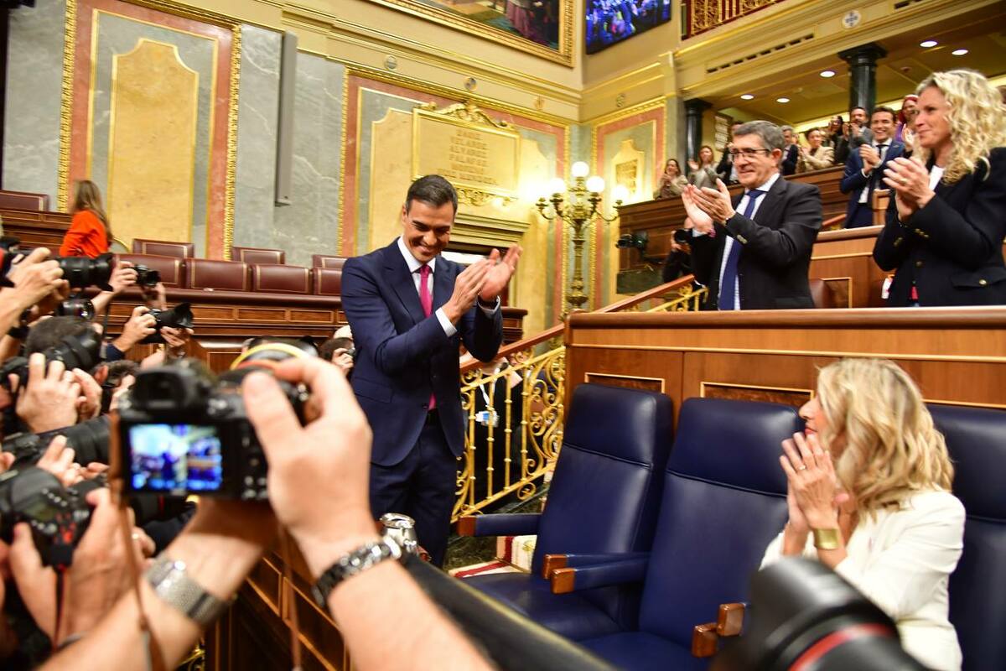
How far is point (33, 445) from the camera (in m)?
0.945
